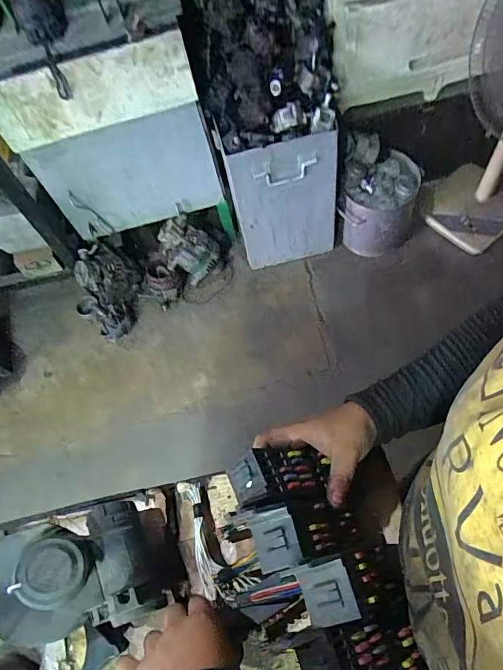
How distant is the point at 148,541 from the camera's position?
1.380 feet

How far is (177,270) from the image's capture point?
5.206 ft

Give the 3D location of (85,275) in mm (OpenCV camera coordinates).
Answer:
(-536, -151, 1547)

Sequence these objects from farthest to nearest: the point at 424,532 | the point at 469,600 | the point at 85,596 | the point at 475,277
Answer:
1. the point at 475,277
2. the point at 85,596
3. the point at 424,532
4. the point at 469,600

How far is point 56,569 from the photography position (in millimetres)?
343

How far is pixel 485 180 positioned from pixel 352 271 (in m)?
0.490

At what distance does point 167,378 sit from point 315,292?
636 mm

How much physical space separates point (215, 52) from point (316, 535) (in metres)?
1.243

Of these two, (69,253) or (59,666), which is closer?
(59,666)

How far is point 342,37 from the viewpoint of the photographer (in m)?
1.256

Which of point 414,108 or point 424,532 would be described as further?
point 414,108

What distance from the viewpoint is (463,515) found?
0.223m

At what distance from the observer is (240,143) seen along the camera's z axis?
126.9 centimetres

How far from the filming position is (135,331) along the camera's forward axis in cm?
156.4

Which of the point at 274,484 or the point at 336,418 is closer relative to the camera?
the point at 274,484

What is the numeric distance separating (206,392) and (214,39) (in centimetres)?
89.7

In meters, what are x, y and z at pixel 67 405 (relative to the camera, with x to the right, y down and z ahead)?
(-0.647, 0.282, 1.551)

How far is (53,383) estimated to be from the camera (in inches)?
61.23

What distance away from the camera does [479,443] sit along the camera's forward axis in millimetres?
222

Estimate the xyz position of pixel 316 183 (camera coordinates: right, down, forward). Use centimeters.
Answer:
(20.3, -40.9, 139.9)

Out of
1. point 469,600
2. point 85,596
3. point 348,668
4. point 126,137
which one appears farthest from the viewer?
point 126,137

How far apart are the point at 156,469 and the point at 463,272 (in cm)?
125.6

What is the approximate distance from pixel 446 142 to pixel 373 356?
2.410 feet
